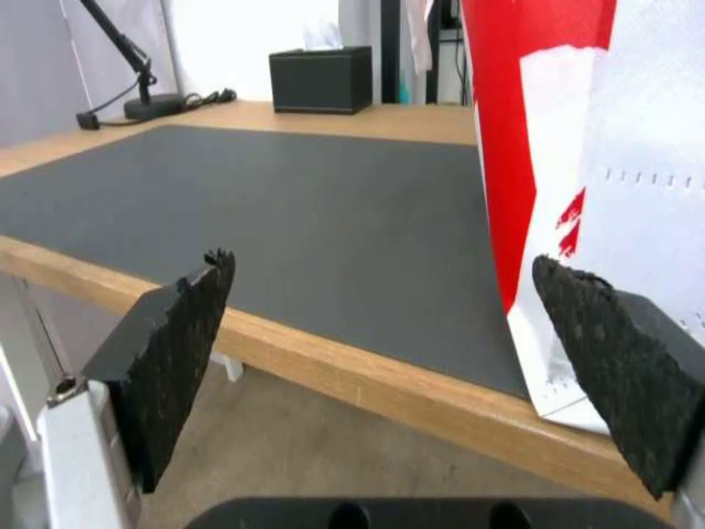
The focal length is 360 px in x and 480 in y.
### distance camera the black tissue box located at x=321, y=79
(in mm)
About 761 mm

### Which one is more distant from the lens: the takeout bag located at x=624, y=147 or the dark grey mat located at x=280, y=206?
The dark grey mat

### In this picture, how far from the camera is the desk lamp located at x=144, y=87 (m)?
About 0.891 m

